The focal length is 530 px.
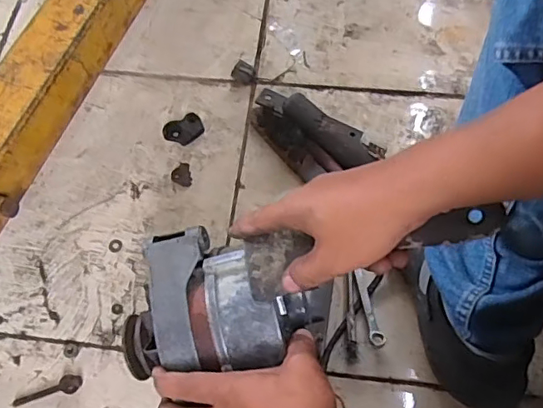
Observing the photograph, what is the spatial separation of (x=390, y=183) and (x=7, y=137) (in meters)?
0.429

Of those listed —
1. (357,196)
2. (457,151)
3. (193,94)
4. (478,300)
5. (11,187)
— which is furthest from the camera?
(193,94)

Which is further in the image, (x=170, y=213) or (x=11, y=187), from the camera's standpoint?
(x=170, y=213)

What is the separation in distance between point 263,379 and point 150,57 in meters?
0.586

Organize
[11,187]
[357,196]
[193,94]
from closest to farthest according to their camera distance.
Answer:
[357,196] → [11,187] → [193,94]

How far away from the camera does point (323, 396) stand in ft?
1.192

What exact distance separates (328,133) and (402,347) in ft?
0.936

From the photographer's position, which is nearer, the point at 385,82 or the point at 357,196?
the point at 357,196

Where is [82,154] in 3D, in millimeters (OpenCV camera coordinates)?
(-267, -70, 750)

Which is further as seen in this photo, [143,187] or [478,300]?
[143,187]

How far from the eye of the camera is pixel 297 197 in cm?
37.2

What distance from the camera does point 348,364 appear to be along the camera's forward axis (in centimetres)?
61.6

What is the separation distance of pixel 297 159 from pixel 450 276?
27.6 cm

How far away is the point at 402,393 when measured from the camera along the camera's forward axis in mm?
605

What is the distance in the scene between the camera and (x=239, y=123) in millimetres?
766

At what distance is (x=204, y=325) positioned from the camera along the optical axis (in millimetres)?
433

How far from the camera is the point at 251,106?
2.516 feet

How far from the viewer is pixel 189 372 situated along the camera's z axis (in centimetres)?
41.4

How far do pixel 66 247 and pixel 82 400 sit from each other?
0.194 meters

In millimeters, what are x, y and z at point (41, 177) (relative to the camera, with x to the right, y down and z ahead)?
(-317, -36, 732)

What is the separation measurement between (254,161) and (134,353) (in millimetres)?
334

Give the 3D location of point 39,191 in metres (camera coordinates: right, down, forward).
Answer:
(-0.316, -0.018, 0.722)

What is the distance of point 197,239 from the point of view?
0.455m
